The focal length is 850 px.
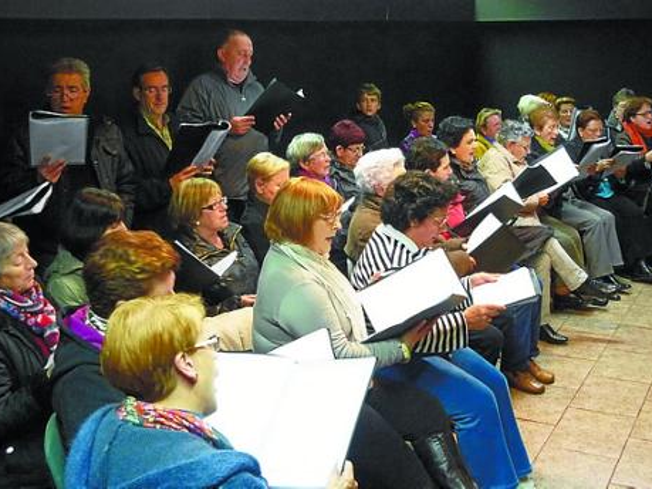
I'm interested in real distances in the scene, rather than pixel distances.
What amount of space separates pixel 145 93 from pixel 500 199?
1764 mm

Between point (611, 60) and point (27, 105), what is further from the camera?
point (611, 60)

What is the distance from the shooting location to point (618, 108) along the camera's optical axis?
715 cm

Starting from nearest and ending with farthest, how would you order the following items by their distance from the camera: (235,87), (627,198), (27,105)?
(27,105)
(235,87)
(627,198)

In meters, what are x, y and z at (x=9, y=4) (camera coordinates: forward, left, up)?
(3.67, 1.36, 1.03)

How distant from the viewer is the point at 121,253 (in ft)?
7.30

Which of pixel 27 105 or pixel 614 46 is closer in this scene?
pixel 27 105

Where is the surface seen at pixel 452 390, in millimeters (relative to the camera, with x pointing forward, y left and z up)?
(2999, -447, -515)

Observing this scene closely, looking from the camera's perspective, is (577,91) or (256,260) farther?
(577,91)

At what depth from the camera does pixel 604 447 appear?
3630 mm

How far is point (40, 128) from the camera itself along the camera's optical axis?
10.5 ft

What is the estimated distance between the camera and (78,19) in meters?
4.09

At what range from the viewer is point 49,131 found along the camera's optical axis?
126 inches

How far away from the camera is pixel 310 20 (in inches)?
239

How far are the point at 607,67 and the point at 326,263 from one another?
6671mm

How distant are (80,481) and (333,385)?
741 millimetres

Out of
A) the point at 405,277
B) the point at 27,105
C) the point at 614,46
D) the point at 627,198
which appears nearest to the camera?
the point at 405,277

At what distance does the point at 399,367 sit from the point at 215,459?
1.62 m

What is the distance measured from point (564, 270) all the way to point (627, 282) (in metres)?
1.33

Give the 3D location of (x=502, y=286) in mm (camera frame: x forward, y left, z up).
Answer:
(3296, -685, -163)

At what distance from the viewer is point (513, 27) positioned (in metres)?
8.74

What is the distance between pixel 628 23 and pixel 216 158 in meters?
5.60

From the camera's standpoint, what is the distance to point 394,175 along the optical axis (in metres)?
3.82
